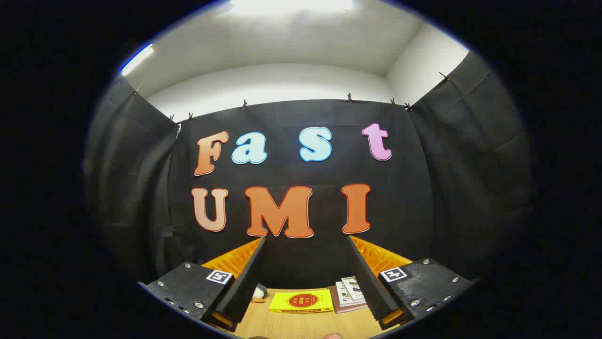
Operator: Which is farther from the spot the photo was taken from, the white wall seen at (282,80) or the spot at pixel (335,166)?
Robot: white wall seen at (282,80)
Operator: How much extra depth does the spot at pixel (291,69) have over the spot at pixel (313,263), in mm? Digits only.
Robot: 1063
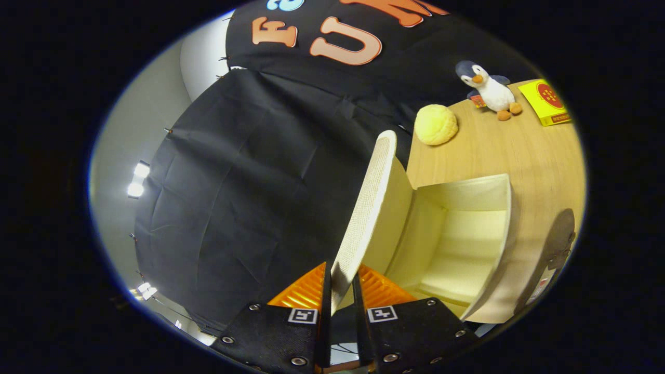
Operator: Which is farther from the spot the photo was taken from, the yellow ball seen at (435,124) or the spot at pixel (253,187)?
Robot: spot at pixel (253,187)
Operator: How much extra depth does the spot at pixel (276,75) have over the storage box seen at (462,249), in mm? Digits only.
Robot: 408
